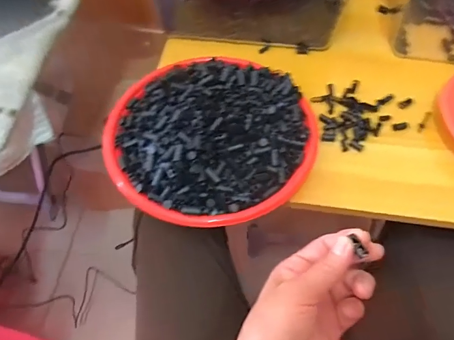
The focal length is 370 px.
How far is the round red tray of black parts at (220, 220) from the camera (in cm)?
42.3
